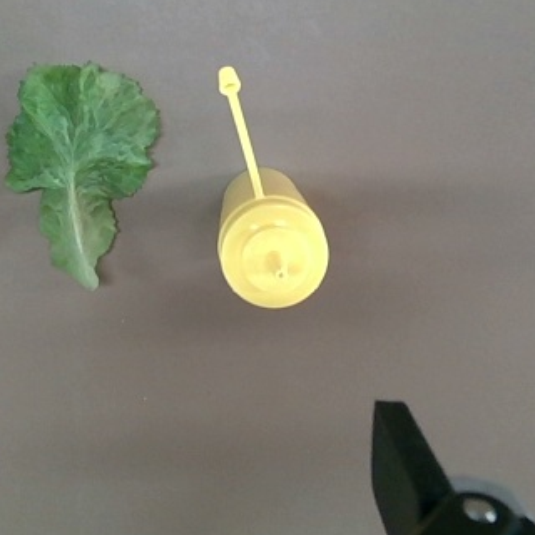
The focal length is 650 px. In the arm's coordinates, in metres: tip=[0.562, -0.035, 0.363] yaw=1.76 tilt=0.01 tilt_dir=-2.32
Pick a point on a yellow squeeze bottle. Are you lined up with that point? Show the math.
Yellow squeeze bottle: at (273, 244)
Where the gripper would land: (215, 205)
Offset right in the image ≈ 0.035 m
Offset up in the image ≈ 0.003 m
Image right, in the arm's axes = (cos(yaw), sin(yaw)) = (cos(1.76), sin(1.76)) = (-0.188, 0.982)
Image up, in the arm's axes = (-sin(yaw), cos(yaw)) = (-0.982, -0.188)
Move = offset right × image right + offset up × image up = 0.035 × (-0.188, 0.982) + 0.003 × (-0.982, -0.188) = (-0.010, 0.034) m
New position = tip + move = (0.562, -0.035) + (-0.010, 0.034) = (0.552, -0.001) m
Distance to move = √((-0.010)² + 0.034²) = 0.035 m
Lined up (within 0.02 m)? 0.035 ≥ 0.02, so no
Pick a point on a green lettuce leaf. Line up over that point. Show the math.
Green lettuce leaf: at (81, 137)
Where the gripper would land: (215, 205)
Offset right in the image ≈ -0.103 m
Offset up in the image ≈ 0.056 m
Image right, in the arm's axes = (cos(yaw), sin(yaw)) = (cos(1.76), sin(1.76)) = (-0.188, 0.982)
Image up, in the arm's axes = (-sin(yaw), cos(yaw)) = (-0.982, -0.188)
Move = offset right × image right + offset up × image up = -0.103 × (-0.188, 0.982) + 0.056 × (-0.982, -0.188) = (-0.036, -0.112) m
New position = tip + move = (0.562, -0.035) + (-0.036, -0.112) = (0.526, -0.147) m
Distance to move = √((-0.036)² + (-0.112)²) = 0.118 m
Lined up already (within 0.02 m)? 0.118 ≥ 0.02, so no
